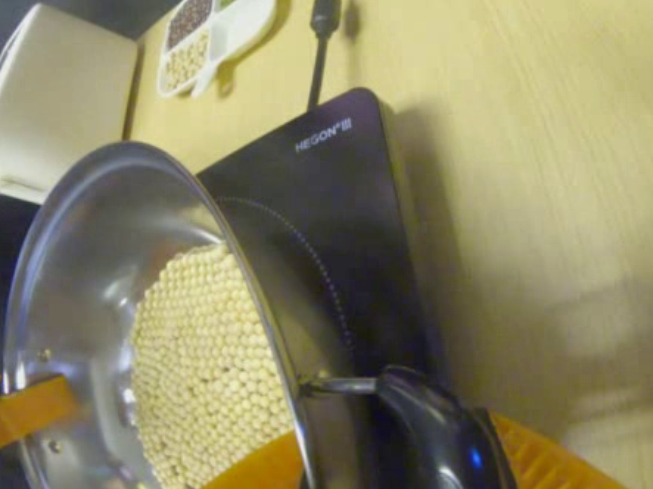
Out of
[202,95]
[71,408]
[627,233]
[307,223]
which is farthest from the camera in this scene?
[202,95]

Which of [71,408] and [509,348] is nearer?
[509,348]

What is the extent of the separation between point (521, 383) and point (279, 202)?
0.13 meters

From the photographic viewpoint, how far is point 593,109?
170 millimetres

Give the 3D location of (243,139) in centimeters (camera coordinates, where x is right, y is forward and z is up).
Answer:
(-5.7, 30.9, 7.9)

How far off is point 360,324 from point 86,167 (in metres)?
0.15

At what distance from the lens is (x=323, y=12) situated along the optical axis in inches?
10.33

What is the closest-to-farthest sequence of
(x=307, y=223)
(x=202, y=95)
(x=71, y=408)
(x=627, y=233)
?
(x=627, y=233), (x=307, y=223), (x=71, y=408), (x=202, y=95)

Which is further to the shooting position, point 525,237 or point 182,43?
point 182,43

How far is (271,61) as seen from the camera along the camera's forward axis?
31.3 centimetres

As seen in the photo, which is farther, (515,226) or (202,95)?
(202,95)

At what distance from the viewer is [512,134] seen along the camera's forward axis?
19.2cm

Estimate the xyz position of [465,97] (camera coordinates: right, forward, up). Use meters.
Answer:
(0.065, 0.211, 0.081)

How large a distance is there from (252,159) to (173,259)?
0.07 meters

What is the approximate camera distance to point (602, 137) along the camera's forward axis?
16.6 cm

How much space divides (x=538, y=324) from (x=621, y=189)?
70 millimetres

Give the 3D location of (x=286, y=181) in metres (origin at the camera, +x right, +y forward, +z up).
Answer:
(-0.018, 0.206, 0.031)

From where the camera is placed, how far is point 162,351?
0.24 metres

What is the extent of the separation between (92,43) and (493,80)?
0.40 m

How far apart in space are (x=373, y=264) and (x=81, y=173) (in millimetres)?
149

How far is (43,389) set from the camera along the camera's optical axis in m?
0.24

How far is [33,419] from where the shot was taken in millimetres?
228

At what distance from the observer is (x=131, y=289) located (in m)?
0.25
